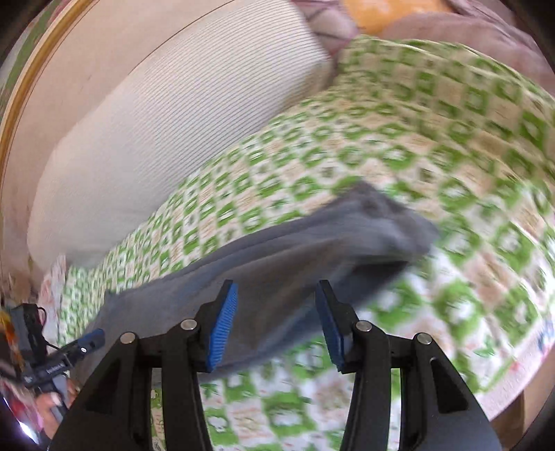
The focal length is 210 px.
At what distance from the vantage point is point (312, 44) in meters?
0.408

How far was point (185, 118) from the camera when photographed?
457mm

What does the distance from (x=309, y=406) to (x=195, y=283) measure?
214 millimetres

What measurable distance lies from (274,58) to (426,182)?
1.543 feet

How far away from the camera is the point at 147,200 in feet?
1.833

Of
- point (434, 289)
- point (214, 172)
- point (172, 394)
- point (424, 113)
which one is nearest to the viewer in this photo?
point (172, 394)

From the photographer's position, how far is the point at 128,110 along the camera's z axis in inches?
15.61

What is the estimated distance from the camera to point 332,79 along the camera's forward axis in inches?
18.37

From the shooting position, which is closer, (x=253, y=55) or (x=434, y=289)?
(x=434, y=289)

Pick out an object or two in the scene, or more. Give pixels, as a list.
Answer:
- headboard (21, 90)

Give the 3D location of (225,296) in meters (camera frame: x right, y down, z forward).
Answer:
(-0.024, 0.034, 0.098)

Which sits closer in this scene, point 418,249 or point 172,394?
point 172,394

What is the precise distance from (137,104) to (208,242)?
42.5 cm

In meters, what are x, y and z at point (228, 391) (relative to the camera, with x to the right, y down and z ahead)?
(-0.044, 0.158, 0.157)

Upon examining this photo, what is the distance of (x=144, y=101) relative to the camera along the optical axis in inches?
15.67

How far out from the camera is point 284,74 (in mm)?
449

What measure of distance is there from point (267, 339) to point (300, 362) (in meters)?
0.034

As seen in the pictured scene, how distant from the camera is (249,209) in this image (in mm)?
315
